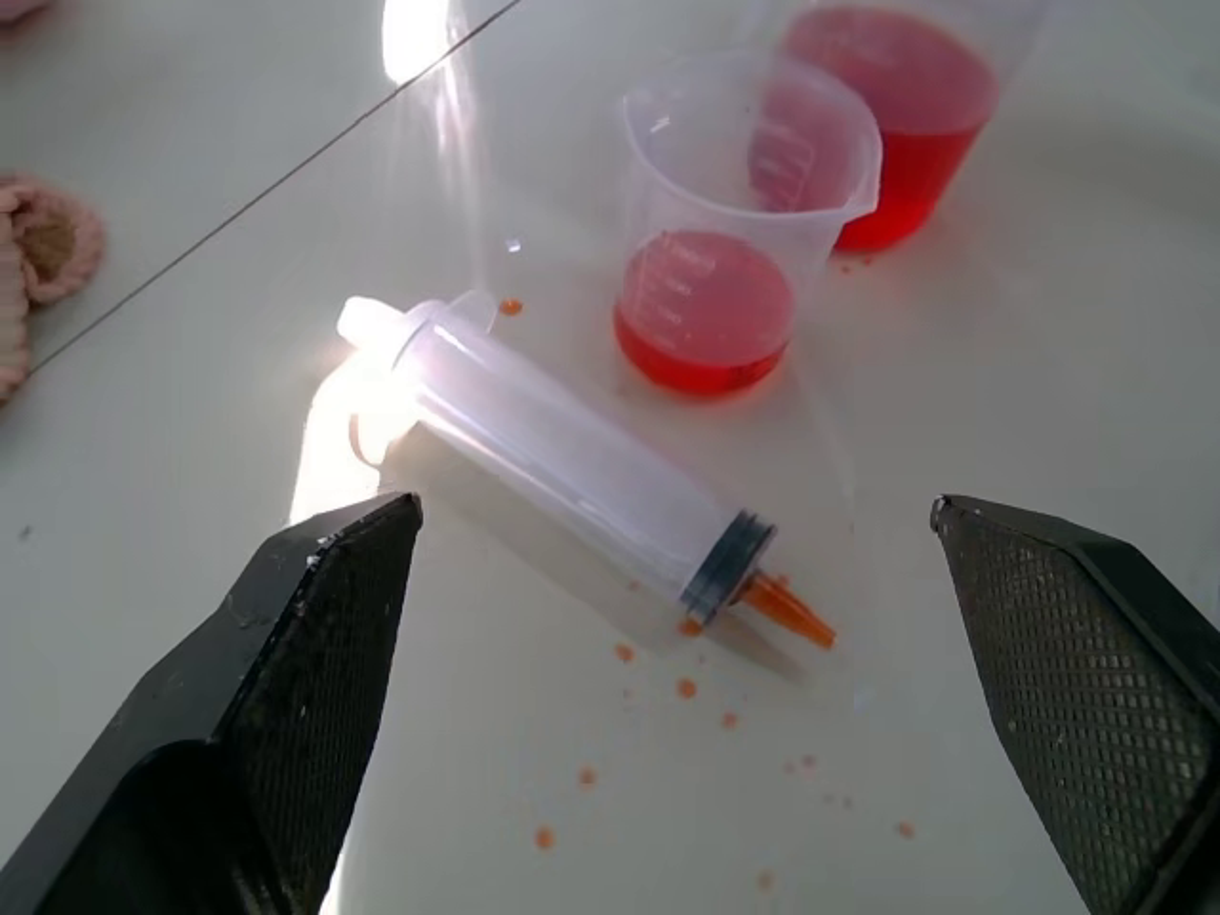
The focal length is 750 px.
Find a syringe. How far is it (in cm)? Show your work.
Location: (692, 544)
Endpoints: (554, 516), (624, 430)
Span in pixels = √((624 − 554)² + (516 − 430)²) = 111 px
Real span ≈ 3.5 cm
Depth = focal length × real span / span in pixels = 750 × 3.5 / 111 = 23.6 cm
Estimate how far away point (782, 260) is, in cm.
24.0
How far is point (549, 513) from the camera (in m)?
0.240
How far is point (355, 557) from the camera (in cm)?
7.9
